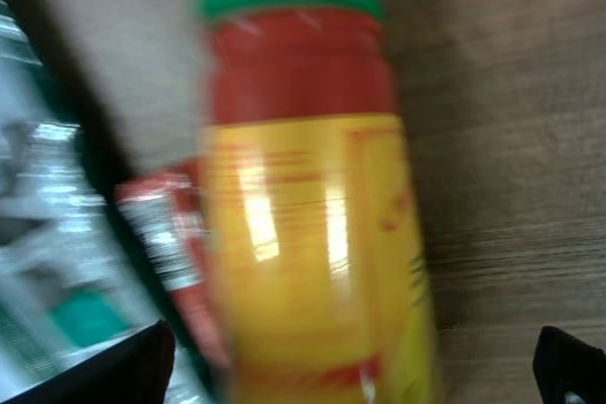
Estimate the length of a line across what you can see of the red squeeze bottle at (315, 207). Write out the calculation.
Physical span ≈ 4.5 cm
Edge pixels: (209, 221), (413, 195)
Apparent span = √((413 - 209)² + (221 - 195)²) = 206 px
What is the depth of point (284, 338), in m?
0.076
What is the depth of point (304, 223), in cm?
7.3
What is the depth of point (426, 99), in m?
0.105
